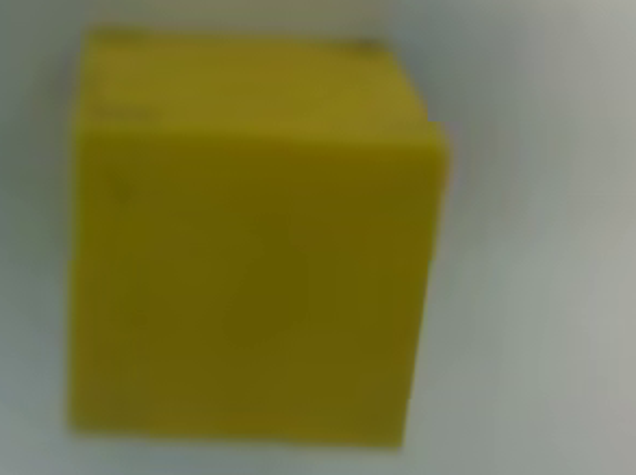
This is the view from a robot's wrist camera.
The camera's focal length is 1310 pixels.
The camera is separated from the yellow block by 136 millimetres.
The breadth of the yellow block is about 38 millimetres.
